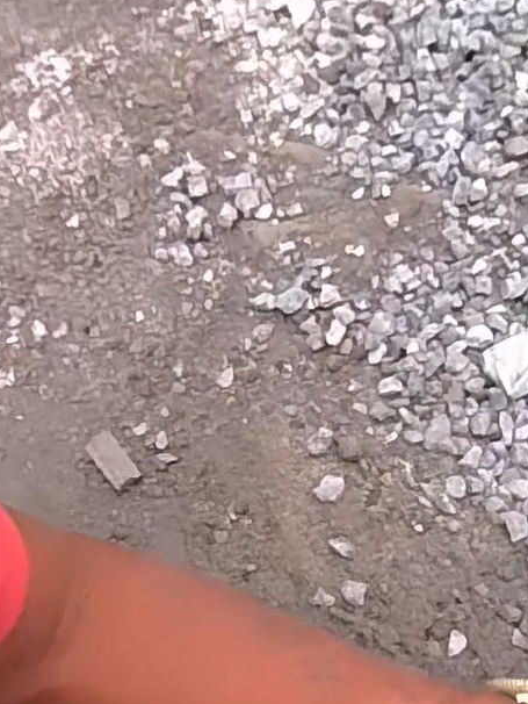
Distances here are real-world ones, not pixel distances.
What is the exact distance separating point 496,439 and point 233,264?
0.33 meters

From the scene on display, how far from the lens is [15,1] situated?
94.2cm

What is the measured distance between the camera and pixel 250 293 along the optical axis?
0.76m

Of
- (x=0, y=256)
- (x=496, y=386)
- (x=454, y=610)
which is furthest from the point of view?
(x=0, y=256)

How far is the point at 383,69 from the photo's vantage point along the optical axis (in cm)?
86.4

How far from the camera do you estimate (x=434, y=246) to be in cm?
78.9

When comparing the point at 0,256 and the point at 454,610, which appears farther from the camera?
the point at 0,256

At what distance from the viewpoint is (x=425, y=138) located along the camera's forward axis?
2.733 feet

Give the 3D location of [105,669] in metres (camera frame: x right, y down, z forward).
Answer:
(-0.065, 0.130, 0.274)

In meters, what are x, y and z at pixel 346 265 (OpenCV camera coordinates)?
(0.091, -0.081, 0.777)

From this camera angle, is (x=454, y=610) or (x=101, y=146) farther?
(x=101, y=146)

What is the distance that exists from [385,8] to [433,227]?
26.6 centimetres

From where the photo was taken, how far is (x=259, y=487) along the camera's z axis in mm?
679

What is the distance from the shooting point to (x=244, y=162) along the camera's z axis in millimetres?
831

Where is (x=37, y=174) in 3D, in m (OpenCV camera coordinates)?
(-0.223, -0.163, 0.820)

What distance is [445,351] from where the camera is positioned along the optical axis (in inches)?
28.95

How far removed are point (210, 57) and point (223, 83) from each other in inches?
1.35

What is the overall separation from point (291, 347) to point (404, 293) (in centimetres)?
13.6

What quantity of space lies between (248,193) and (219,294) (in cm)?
11.8

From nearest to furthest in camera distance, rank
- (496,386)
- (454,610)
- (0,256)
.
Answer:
(454,610) < (496,386) < (0,256)

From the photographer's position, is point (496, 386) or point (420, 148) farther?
point (420, 148)

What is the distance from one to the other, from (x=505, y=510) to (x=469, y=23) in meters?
0.56

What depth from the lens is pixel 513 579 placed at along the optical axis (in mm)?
613
